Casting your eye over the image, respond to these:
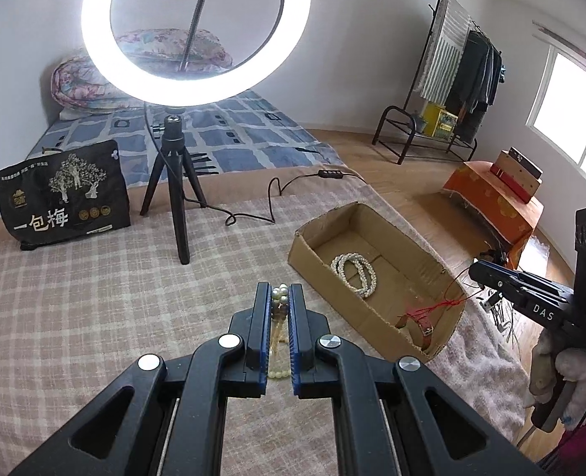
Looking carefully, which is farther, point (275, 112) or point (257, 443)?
point (275, 112)

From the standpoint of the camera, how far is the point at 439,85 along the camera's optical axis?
5.111 ft

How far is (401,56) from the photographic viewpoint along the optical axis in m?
1.67

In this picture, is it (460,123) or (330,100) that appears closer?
(330,100)

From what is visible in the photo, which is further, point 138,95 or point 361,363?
point 138,95

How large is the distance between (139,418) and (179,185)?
32.0 cm

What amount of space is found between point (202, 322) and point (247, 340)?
241 millimetres

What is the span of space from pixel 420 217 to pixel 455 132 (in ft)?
4.82

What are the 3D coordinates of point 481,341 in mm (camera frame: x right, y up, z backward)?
(351, -196, -353)

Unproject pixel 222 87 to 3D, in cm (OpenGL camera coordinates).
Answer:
(-8.1, 17.7, -25.9)

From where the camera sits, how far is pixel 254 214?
0.46 m

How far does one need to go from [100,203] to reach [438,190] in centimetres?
192.1

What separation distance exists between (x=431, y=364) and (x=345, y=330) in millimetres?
149

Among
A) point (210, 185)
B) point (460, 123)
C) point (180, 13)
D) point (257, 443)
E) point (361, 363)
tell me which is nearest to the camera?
point (361, 363)

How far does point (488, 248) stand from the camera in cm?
125.1

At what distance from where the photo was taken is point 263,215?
465 mm

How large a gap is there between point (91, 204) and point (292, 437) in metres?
0.41

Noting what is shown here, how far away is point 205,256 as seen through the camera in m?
0.37

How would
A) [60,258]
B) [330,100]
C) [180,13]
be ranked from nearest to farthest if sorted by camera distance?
1. [60,258]
2. [180,13]
3. [330,100]

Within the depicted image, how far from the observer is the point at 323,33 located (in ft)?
4.33

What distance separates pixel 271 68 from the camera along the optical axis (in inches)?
10.34

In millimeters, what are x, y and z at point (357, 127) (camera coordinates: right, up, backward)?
(579, 956, -2062)

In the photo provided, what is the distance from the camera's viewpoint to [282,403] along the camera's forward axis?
0.24 meters
